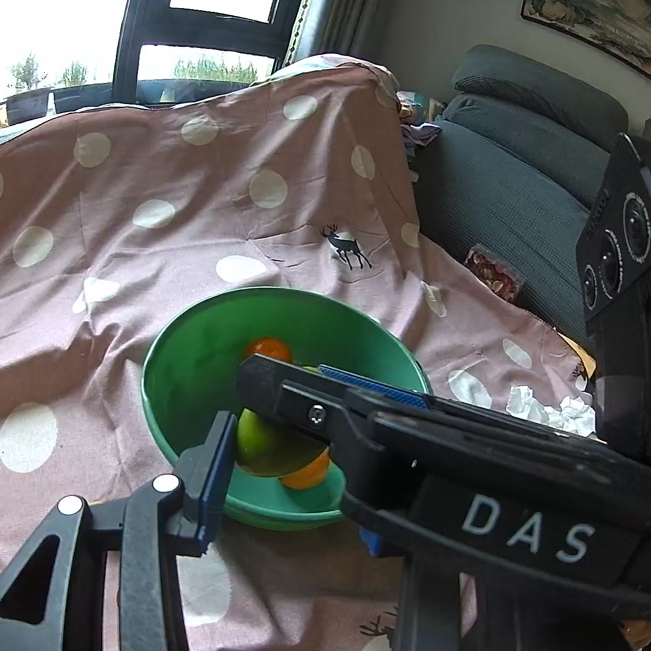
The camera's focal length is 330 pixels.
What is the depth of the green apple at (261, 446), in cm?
11.4
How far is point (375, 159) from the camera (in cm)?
56.0
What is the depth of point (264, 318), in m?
0.303
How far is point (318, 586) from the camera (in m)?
0.181
